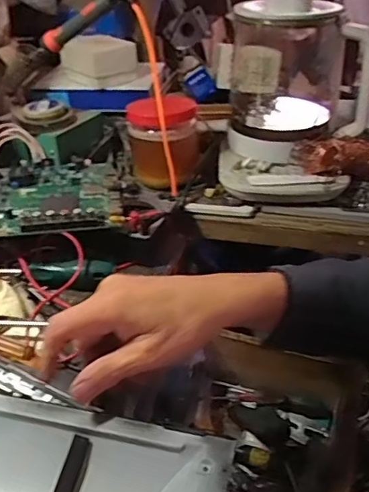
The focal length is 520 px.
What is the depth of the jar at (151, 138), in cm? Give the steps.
Edge pixels: (163, 96), (163, 189)
Physical size ≈ 12.7 cm
Apparent size = 189 − 96 = 93 px
Distance from the camera = focal length × physical size ÷ apparent size = 520 × 12.7 ÷ 93 = 71.0 cm
